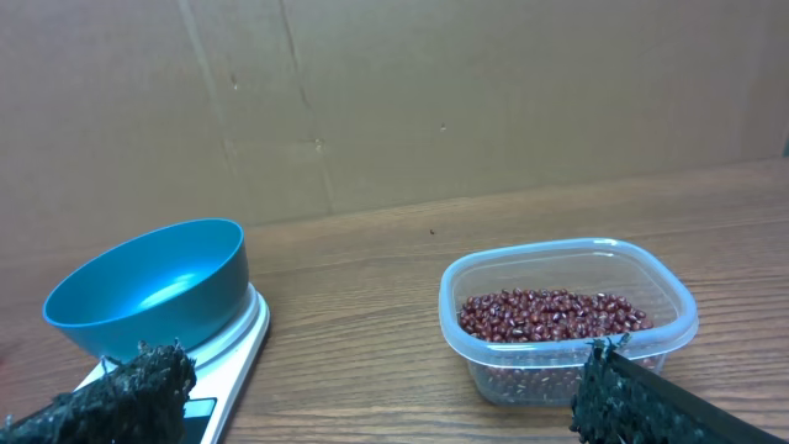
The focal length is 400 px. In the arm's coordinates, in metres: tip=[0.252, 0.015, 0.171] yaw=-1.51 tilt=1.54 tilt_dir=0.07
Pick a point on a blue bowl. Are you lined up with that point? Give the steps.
Blue bowl: at (165, 271)
Going straight down, the gripper lands: below the picture
Offset right in the picture ≈ -0.271 m
Offset up in the picture ≈ 0.287 m
Picture right, in the arm's axes = (cos(yaw), sin(yaw)) = (cos(-1.51), sin(-1.51)) = (0.061, -0.998)
Picture up, in the arm's axes = (-sin(yaw), cos(yaw)) = (0.998, 0.061)
Move = offset right × picture right + offset up × picture up = -0.271 × (0.061, -0.998) + 0.287 × (0.998, 0.061) = (0.270, 0.288) m
Target = tip + move = (0.252, 0.015) + (0.270, 0.288) = (0.522, 0.303) m
Distance to move = √(0.270² + 0.288²) = 0.395 m
Lined up (within 0.02 m)? 0.395 ≥ 0.02, so no
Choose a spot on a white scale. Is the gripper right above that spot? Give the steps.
White scale: at (223, 355)
Going straight down, the gripper lands: below the picture
Offset right in the picture ≈ -0.180 m
Offset up in the picture ≈ 0.189 m
Picture right, in the arm's axes = (cos(yaw), sin(yaw)) = (cos(-1.51), sin(-1.51)) = (0.061, -0.998)
Picture up, in the arm's axes = (-sin(yaw), cos(yaw)) = (0.998, 0.061)
Move = offset right × picture right + offset up × picture up = -0.180 × (0.061, -0.998) + 0.189 × (0.998, 0.061) = (0.178, 0.191) m
Target = tip + move = (0.252, 0.015) + (0.178, 0.191) = (0.430, 0.206) m
Distance to move = √(0.178² + 0.191²) = 0.261 m
Lined up (within 0.02 m)? 0.261 ≥ 0.02, so no
